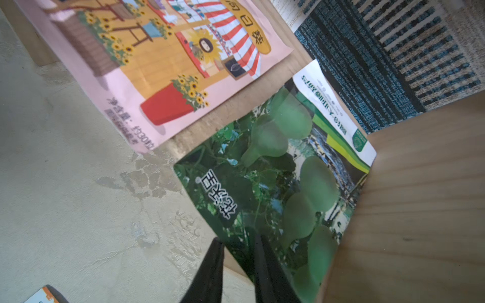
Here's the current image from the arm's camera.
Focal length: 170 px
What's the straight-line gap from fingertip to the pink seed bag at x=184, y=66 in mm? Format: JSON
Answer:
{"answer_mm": 111}
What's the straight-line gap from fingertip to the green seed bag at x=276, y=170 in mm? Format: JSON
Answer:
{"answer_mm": 53}
